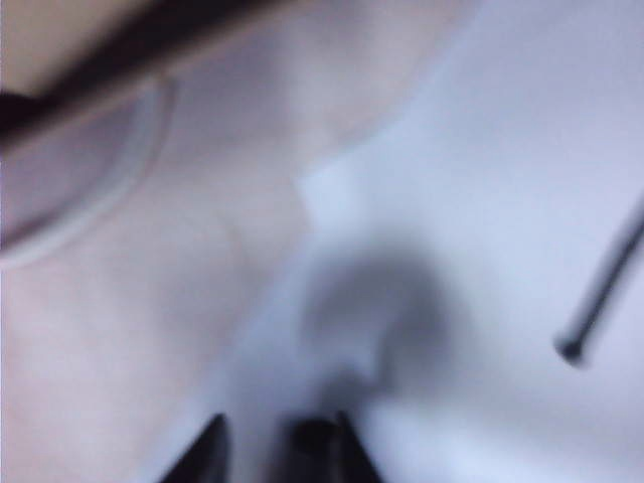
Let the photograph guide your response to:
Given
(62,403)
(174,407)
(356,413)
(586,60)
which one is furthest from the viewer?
(62,403)

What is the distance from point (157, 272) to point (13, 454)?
10.9 cm

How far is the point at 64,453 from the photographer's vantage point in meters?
0.162

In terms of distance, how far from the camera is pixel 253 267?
0.403 ft

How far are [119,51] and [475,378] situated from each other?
0.316 ft

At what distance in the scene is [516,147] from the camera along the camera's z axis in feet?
0.306

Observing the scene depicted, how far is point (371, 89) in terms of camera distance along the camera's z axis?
106mm

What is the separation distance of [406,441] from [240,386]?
4.7cm

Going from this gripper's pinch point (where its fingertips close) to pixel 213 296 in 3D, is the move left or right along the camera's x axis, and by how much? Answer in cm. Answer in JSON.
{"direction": "left", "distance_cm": 2.3}

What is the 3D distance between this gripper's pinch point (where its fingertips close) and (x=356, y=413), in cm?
2.4

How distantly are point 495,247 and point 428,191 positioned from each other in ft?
0.061

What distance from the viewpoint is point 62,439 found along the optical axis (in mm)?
162

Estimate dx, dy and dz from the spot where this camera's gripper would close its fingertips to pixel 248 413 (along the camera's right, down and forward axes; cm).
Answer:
(-1.3, 1.1, 3.1)

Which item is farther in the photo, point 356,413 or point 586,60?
point 356,413

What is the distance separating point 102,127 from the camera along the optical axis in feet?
0.464

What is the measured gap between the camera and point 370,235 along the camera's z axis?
0.354 ft

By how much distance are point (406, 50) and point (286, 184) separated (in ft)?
0.138

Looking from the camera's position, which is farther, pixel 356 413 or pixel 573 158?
pixel 356 413

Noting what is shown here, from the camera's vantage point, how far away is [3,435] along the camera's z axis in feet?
0.583

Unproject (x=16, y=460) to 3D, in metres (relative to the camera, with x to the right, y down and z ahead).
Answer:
(-0.120, 0.085, 0.175)

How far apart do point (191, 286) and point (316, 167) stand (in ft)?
0.170

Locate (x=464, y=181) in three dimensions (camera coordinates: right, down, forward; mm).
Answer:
(29, -12, 98)

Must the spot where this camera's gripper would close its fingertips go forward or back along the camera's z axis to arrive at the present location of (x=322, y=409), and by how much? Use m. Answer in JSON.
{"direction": "forward", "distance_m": 0.021}

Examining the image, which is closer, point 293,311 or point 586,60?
point 586,60

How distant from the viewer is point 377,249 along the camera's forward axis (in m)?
0.107

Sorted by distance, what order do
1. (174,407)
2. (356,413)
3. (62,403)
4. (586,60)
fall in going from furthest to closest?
(62,403), (174,407), (356,413), (586,60)

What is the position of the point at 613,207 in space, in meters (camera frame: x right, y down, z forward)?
(0.054, -0.006, 0.087)
